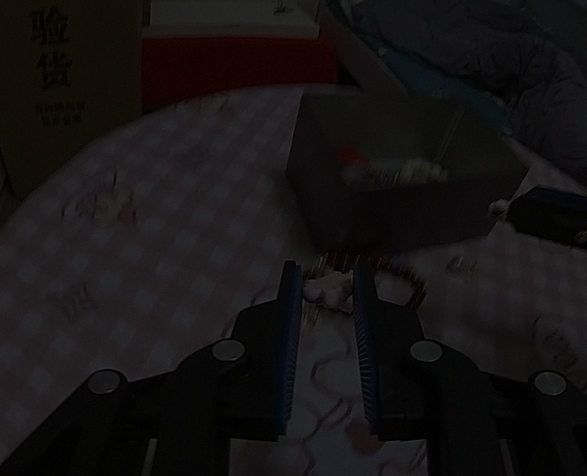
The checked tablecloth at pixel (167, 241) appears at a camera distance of 10 inches.
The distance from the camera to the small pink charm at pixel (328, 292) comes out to 9 inches.
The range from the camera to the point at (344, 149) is 12 inches.
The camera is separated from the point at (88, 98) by 37 inches.
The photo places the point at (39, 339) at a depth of 7 inches.
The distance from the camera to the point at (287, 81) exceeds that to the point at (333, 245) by 49 inches.
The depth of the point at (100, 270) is 9 inches.
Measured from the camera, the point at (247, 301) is 9 inches away.
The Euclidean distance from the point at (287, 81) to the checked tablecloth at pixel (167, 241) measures 54 inches.
